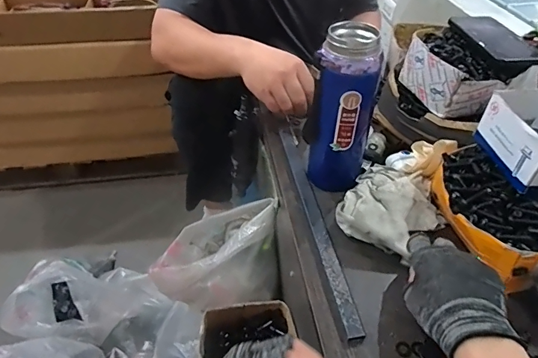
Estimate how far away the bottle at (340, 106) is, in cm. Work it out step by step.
Endpoints: (353, 21), (337, 192)
True span ≈ 22.7 cm
Span in pixels = √((353 − 337)² + (192 − 21)²) = 172 px
Focal length ≈ 400 px
Depth = focal length × true span / span in pixels = 400 × 22.7 / 172 = 52.8 cm
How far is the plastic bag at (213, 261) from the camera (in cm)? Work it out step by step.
Endpoints: (148, 272), (277, 272)
True span ≈ 24.5 cm
Span in pixels = 277 − 148 = 129 px
Depth = focal length × true span / span in pixels = 400 × 24.5 / 129 = 76.0 cm
